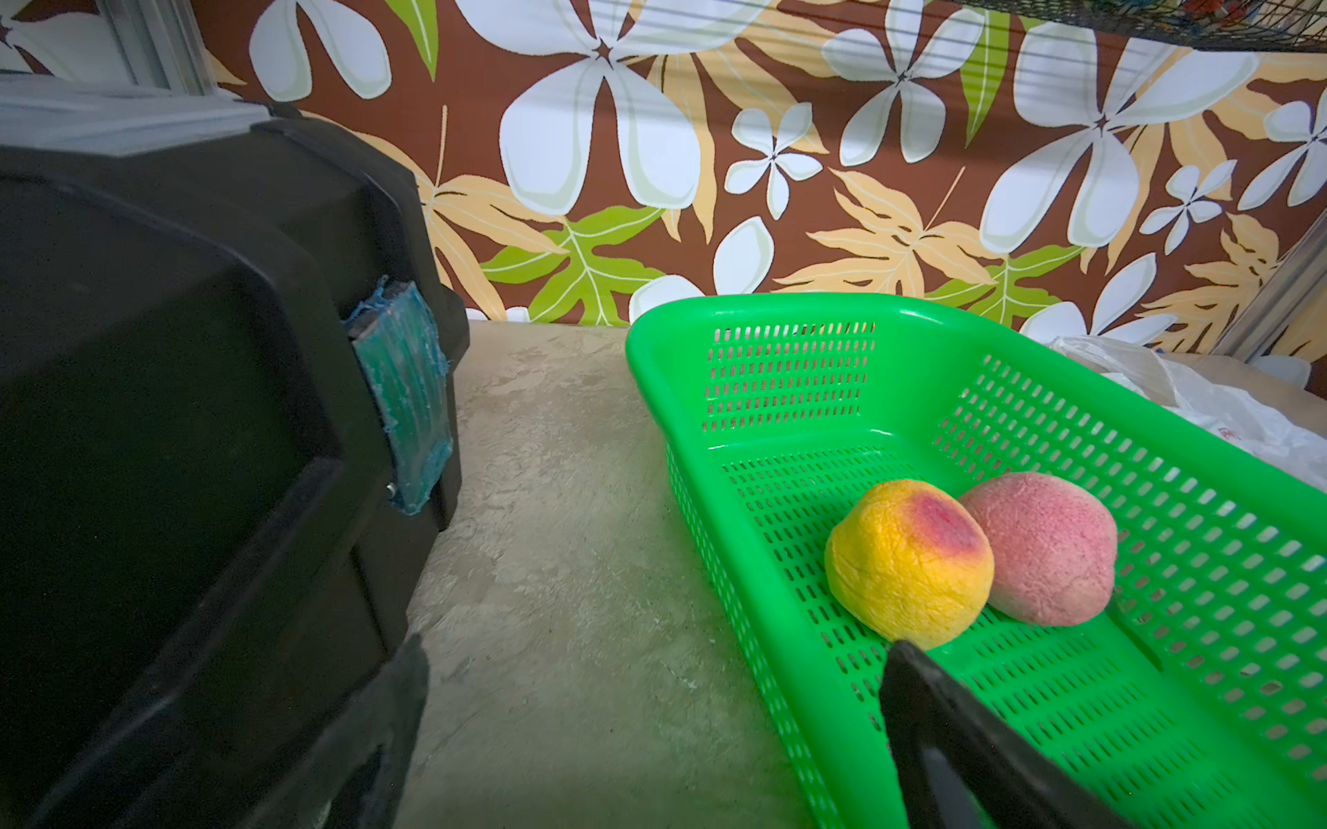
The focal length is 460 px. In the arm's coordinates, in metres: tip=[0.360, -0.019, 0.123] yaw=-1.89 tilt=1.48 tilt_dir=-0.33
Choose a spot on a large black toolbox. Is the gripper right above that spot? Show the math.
Large black toolbox: at (180, 430)
Where the gripper would land: below the picture
Gap right in the picture ≈ -0.096 m
Gap up in the picture ≈ 0.020 m
Picture right, in the arm's axes = (cos(yaw), sin(yaw)) = (cos(-1.89), sin(-1.89)) = (-0.314, -0.949)
Picture up, in the arm's axes = (-sin(yaw), cos(yaw)) = (0.949, -0.314)
Move = gap right · picture right + gap up · picture up = -0.096 · (-0.314, -0.949) + 0.020 · (0.949, -0.314) = (0.049, 0.085) m
New position = tip + move = (0.360, -0.019) + (0.049, 0.085) = (0.409, 0.066) m
Length of the move = √(0.049² + 0.085²) = 0.098 m
Lined up (within 0.02 m)? 0.098 ≥ 0.02, so no
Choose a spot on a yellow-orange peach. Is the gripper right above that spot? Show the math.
Yellow-orange peach: at (908, 566)
Where the gripper would land: below the picture
Gap right in the picture ≈ 0.110 m
Gap up in the picture ≈ 0.078 m
Picture right, in the arm's axes = (cos(yaw), sin(yaw)) = (cos(-1.89), sin(-1.89)) = (-0.314, -0.949)
Picture up, in the arm's axes = (-sin(yaw), cos(yaw)) = (0.949, -0.314)
Move = gap right · picture right + gap up · picture up = 0.110 · (-0.314, -0.949) + 0.078 · (0.949, -0.314) = (0.039, -0.129) m
New position = tip + move = (0.360, -0.019) + (0.039, -0.129) = (0.399, -0.148) m
Length of the move = √(0.039² + (-0.129)²) = 0.135 m
Lined up (within 0.02 m)? 0.135 ≥ 0.02, so no
